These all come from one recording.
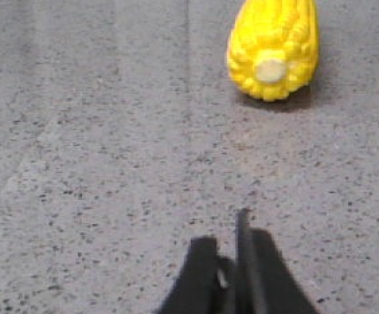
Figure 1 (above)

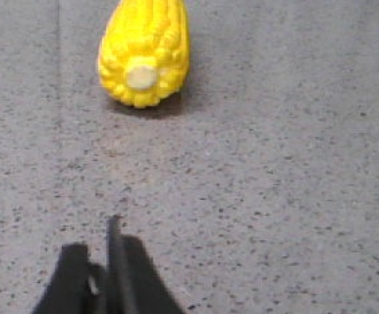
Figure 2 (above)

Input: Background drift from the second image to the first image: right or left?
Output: right
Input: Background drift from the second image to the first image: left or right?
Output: right
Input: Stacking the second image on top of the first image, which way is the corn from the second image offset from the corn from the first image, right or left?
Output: left
